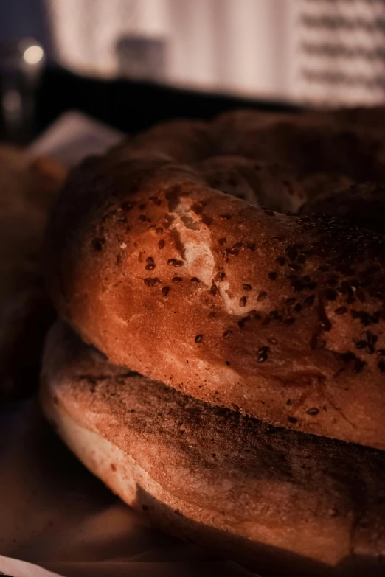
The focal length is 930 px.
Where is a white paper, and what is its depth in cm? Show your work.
Pixel: (74, 138)
Edge pixels: (29, 147), (122, 133)
Apparent size = sqrt((122 - 29)**2 + (147 - 133)**2) = 94 px
True size ~ 5.0 cm
Distance = focal length * true size / apparent size = 930 * 5.0 / 94 = 49.5 cm
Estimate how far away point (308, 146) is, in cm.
36.5
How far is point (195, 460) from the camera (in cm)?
30.8
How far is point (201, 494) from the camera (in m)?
0.304
